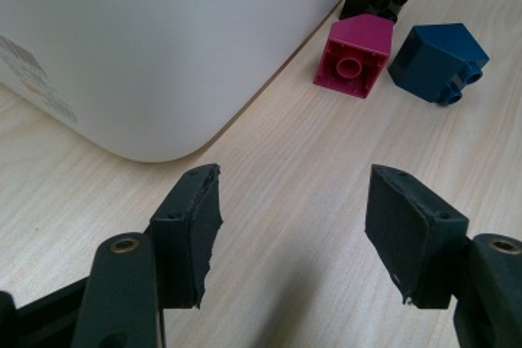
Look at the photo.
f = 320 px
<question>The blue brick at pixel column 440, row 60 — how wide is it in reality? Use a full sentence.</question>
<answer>The width across the blue brick at pixel column 440, row 60 works out to 4.3 cm.</answer>
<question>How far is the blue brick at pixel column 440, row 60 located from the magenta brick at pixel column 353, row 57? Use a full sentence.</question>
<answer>The distance from the blue brick at pixel column 440, row 60 to the magenta brick at pixel column 353, row 57 is 4.9 cm.</answer>
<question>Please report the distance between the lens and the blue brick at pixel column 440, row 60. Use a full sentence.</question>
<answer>From the viewpoint of this photo, the blue brick at pixel column 440, row 60 is 16.6 cm away.</answer>
